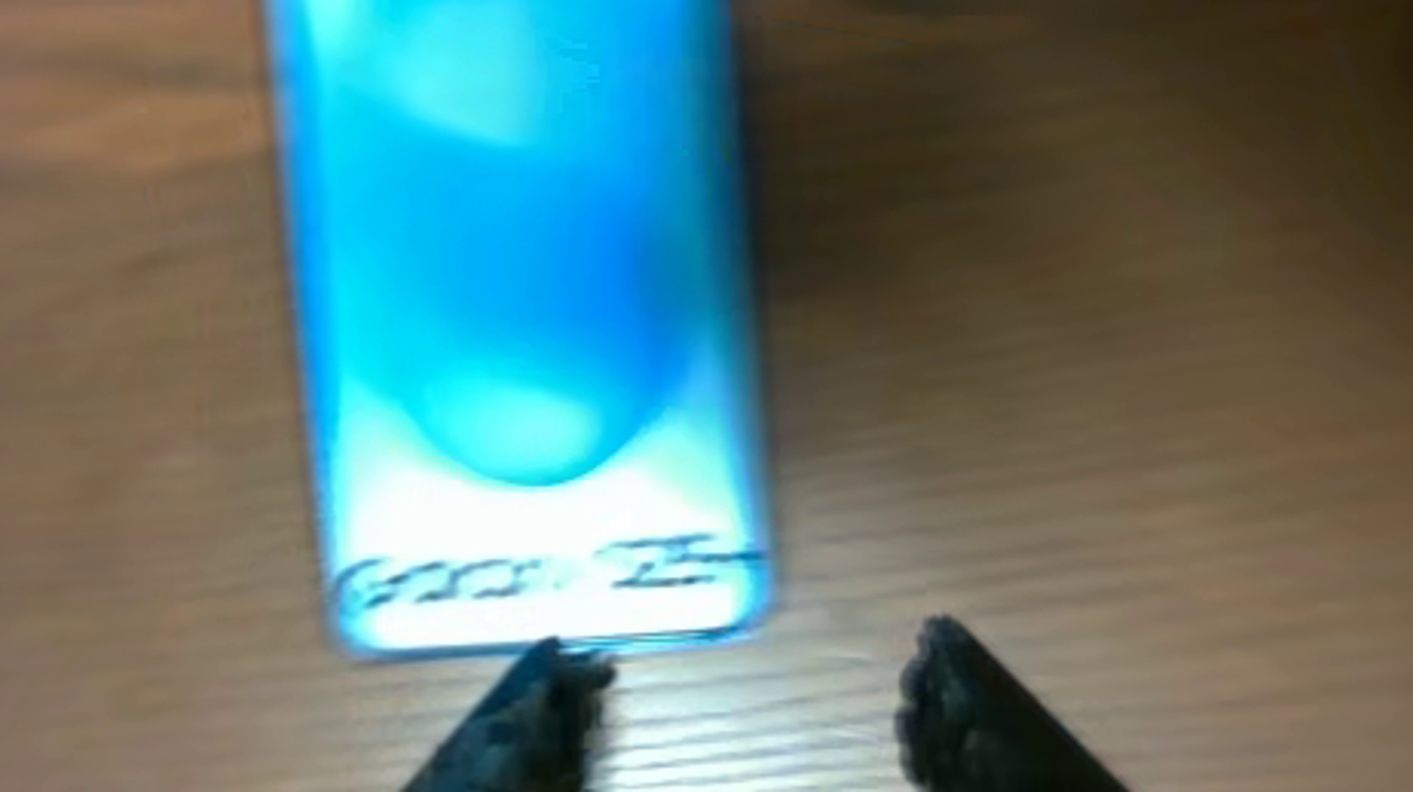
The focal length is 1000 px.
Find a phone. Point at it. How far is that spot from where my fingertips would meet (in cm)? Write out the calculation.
Where the fingertips would meet: pixel (719, 729), depth ≈ 9.5 cm
Phone: pixel (503, 62), depth ≈ 15.8 cm
Forward = object depth - fingertip depth = 15.8 - 9.5 = 6.3 cm
Right of the fingertips ≈ -3.5 cm
Down from the fingertips ≈ -8.3 cm
Straight-line distance = √(forward² + right² + down²) = √(6.3² + (-3.5)² + (-8.3)²) = 11.0 cm
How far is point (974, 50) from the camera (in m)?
0.17
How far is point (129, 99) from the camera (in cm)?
17.5
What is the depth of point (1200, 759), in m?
0.17
